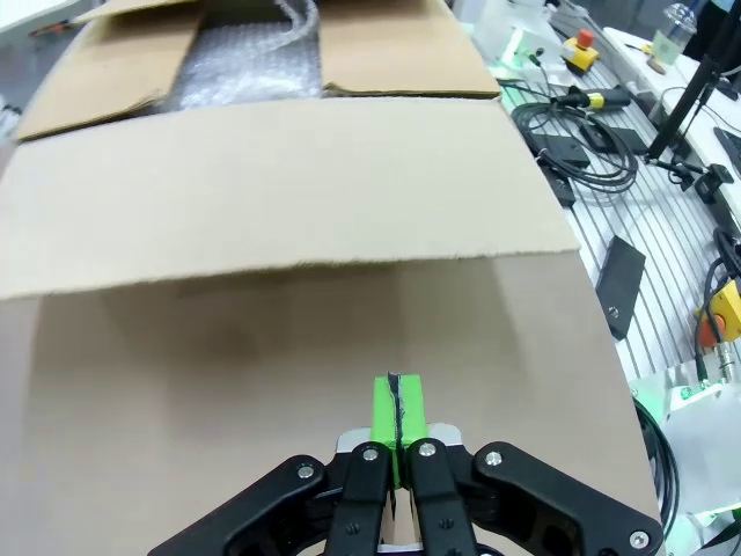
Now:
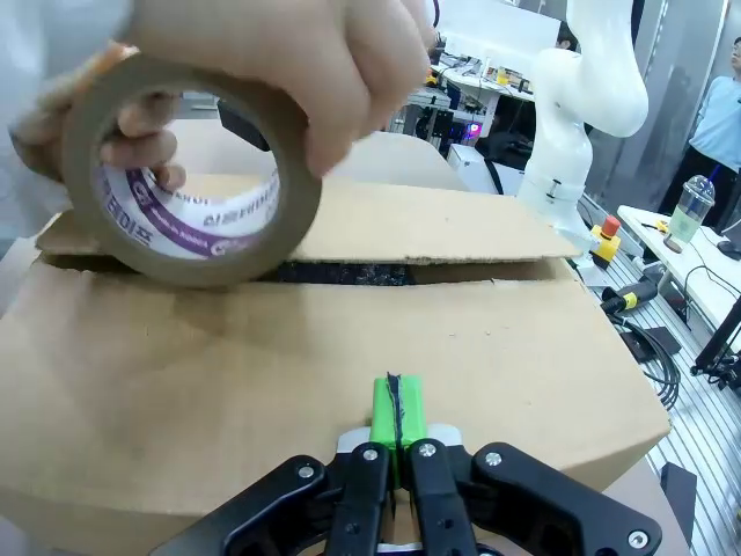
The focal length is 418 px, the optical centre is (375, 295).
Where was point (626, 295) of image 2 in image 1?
[591, 94]
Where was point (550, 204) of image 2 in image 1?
[510, 8]
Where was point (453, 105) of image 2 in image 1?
out of view
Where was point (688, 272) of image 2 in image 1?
[665, 89]
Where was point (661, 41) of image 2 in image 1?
out of view
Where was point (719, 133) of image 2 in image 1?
out of view
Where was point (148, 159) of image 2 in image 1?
out of view
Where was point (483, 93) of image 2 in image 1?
out of view
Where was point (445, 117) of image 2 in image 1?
out of view
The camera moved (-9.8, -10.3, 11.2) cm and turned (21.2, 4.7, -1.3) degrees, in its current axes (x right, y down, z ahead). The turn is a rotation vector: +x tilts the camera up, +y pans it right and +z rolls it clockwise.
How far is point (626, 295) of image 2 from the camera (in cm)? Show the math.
Match in image 1: (591, 94)
Lens distortion: too large to triangulate
Depth ~ 65.7 cm
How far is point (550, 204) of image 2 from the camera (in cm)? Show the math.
Match in image 1: (510, 8)
Lens distortion: too large to triangulate
Depth ~ 65.8 cm
